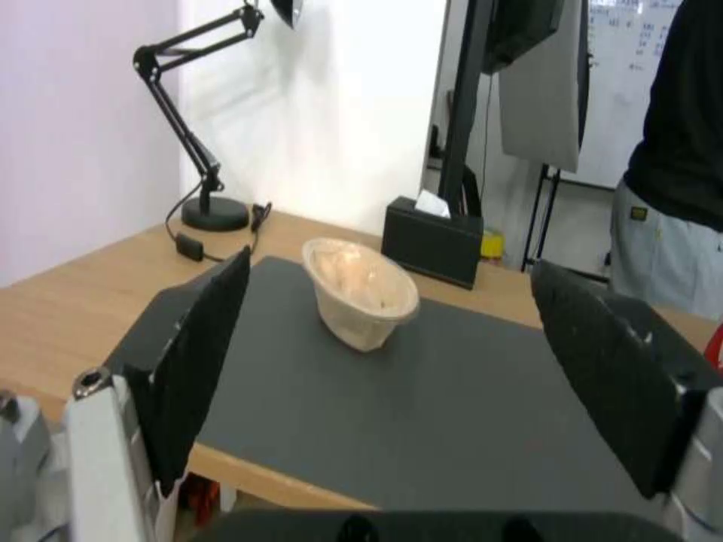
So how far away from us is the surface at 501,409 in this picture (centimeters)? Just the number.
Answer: 44.4
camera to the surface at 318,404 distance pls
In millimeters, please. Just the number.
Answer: 401
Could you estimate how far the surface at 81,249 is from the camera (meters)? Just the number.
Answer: 0.947
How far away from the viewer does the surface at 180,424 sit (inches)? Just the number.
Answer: 3.4
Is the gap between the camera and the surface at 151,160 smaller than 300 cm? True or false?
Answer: true
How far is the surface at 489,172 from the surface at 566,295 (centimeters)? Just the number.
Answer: 330.5
